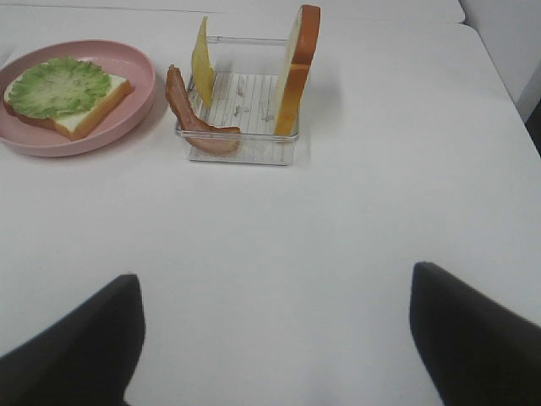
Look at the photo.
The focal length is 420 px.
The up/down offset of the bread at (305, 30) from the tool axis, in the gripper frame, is 68 millimetres up.
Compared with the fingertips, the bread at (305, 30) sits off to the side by 42 millimetres right.
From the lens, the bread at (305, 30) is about 426 millimetres away.
